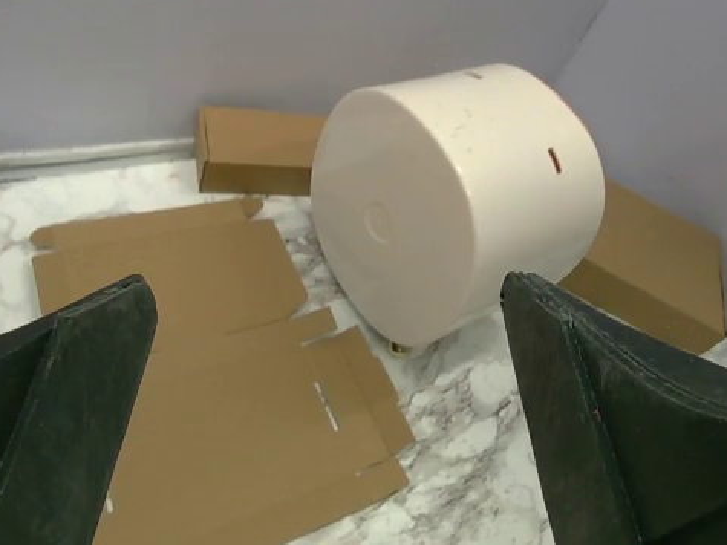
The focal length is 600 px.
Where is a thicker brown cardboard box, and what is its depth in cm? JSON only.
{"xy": [649, 271], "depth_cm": 74.0}
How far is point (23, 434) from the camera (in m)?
0.090
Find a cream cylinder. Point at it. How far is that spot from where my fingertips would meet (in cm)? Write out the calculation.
Where the fingertips would meet: pixel (328, 286), depth ≈ 14.9 cm
Cream cylinder: pixel (459, 179), depth ≈ 45.0 cm
Ahead = object depth - fingertip depth = 45.0 - 14.9 = 30.1 cm
Right of the fingertips ≈ 8.4 cm
Down from the fingertips ≈ -4.2 cm
Total distance = √(ahead² + right² + down²) = √(30.1² + 8.4² + (-4.2)²) = 31.5 cm
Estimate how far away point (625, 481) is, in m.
0.086
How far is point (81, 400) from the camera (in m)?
0.108
